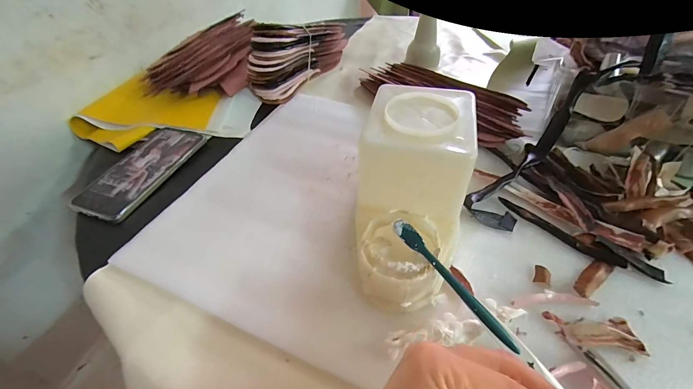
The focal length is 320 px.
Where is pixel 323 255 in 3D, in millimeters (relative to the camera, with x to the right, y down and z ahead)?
(-23, 62, 322)

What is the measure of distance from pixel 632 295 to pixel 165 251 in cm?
43.7

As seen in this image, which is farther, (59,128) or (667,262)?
(59,128)

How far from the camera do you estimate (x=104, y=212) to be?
36.4 cm

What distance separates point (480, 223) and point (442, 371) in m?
0.22

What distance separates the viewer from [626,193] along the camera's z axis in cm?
34.0

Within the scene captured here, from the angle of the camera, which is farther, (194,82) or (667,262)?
(194,82)

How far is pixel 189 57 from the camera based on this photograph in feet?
1.69

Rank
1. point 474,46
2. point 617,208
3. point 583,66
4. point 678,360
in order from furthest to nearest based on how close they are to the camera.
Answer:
1. point 474,46
2. point 583,66
3. point 617,208
4. point 678,360

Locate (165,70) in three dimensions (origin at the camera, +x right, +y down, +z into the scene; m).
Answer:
(-0.281, -0.193, 0.495)

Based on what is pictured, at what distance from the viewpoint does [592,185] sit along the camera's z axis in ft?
1.16

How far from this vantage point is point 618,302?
0.27 meters

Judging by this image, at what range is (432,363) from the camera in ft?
0.50

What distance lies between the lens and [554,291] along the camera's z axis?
28.3cm

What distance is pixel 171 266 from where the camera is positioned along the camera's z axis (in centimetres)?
31.8

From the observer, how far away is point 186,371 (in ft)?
0.85

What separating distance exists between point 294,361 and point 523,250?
237 mm

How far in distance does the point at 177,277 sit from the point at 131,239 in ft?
0.22

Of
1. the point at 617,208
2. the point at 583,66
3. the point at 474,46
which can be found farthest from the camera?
the point at 474,46

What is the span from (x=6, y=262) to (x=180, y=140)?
29.7 cm

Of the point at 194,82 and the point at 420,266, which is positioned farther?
the point at 194,82

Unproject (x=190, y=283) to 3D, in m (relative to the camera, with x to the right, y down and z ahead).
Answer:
(-0.152, 0.086, 0.309)

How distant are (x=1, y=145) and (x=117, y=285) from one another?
31.0 centimetres
